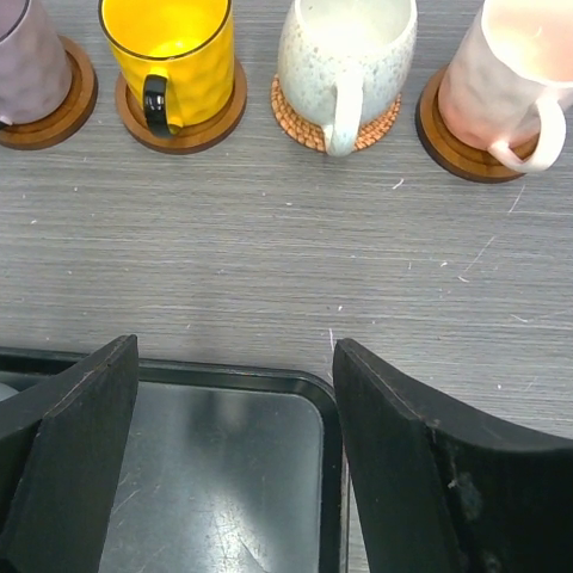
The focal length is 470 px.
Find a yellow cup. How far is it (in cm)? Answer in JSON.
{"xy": [171, 44], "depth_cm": 37.0}
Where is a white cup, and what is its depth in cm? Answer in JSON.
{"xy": [346, 50], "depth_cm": 29.0}
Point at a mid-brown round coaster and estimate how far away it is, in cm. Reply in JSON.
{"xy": [41, 134], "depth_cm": 38.0}
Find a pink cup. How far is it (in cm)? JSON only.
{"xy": [529, 56], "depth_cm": 32.5}
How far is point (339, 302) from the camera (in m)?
0.349
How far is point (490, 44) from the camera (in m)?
0.284
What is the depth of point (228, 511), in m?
0.316
